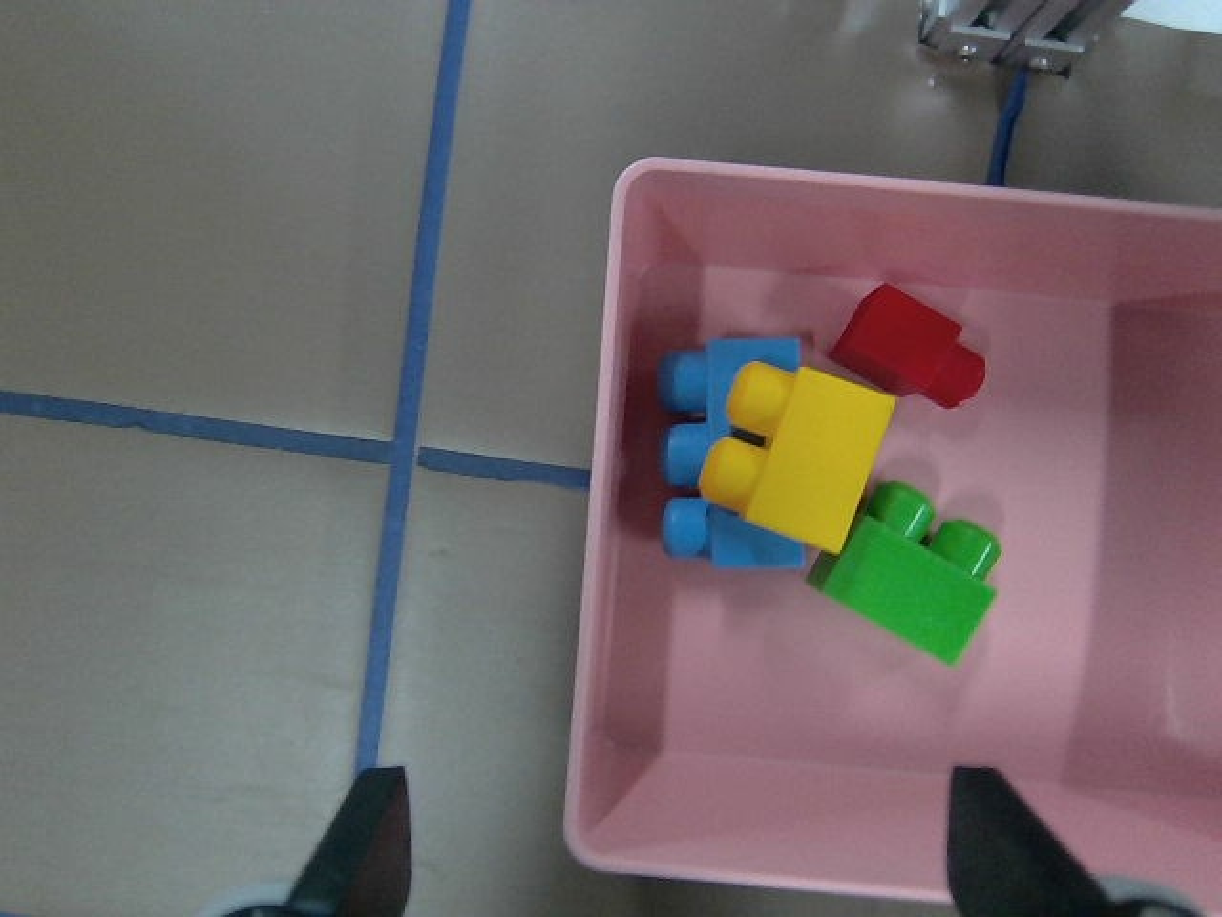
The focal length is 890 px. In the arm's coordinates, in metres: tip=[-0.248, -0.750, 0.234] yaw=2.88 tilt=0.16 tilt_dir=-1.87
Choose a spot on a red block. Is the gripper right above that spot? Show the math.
Red block: at (898, 342)
Spot straight below the gripper: (646, 613)
Offset right in the picture ≈ 0.105 m
Offset up in the picture ≈ 0.113 m
Picture right, in the arm's axes = (cos(yaw), sin(yaw)) = (cos(2.88), sin(2.88)) = (-0.966, 0.259)
Picture up, in the arm's axes = (-sin(yaw), cos(yaw)) = (-0.259, -0.966)
Move = offset right × picture right + offset up × picture up = 0.105 × (-0.966, 0.259) + 0.113 × (-0.259, -0.966) = (-0.131, -0.082) m
Target = tip + move = (-0.248, -0.750) + (-0.131, -0.082) = (-0.379, -0.832) m
Length of the move = √((-0.131)² + (-0.082)²) = 0.155 m
Lined up (within 0.02 m)? 0.155 ≥ 0.02, so no
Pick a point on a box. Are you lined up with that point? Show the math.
Box: at (766, 740)
Spot straight below the gripper: (646, 613)
Offset right in the picture ≈ 0.053 m
Offset up in the picture ≈ -0.057 m
Picture right, in the arm's axes = (cos(yaw), sin(yaw)) = (cos(2.88), sin(2.88)) = (-0.966, 0.259)
Picture up, in the arm's axes = (-sin(yaw), cos(yaw)) = (-0.259, -0.966)
Move = offset right × picture right + offset up × picture up = 0.053 × (-0.966, 0.259) + (-0.057) × (-0.259, -0.966) = (-0.036, 0.069) m
Target = tip + move = (-0.248, -0.750) + (-0.036, 0.069) = (-0.284, -0.681) m
Length of the move = √((-0.036)² + 0.069²) = 0.078 m
Lined up (within 0.02 m)? 0.078 ≥ 0.02, so no
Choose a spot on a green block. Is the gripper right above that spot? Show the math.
Green block: at (919, 583)
Spot straight below the gripper: (646, 613)
Offset right in the picture ≈ 0.109 m
Offset up in the picture ≈ 0.015 m
Picture right, in the arm's axes = (cos(yaw), sin(yaw)) = (cos(2.88), sin(2.88)) = (-0.966, 0.259)
Picture up, in the arm's axes = (-sin(yaw), cos(yaw)) = (-0.259, -0.966)
Move = offset right × picture right + offset up × picture up = 0.109 × (-0.966, 0.259) + 0.015 × (-0.259, -0.966) = (-0.109, 0.014) m
Target = tip + move = (-0.248, -0.750) + (-0.109, 0.014) = (-0.357, -0.736) m
Length of the move = √((-0.109)² + 0.014²) = 0.110 m
Lined up (within 0.02 m)? 0.110 ≥ 0.02, so no
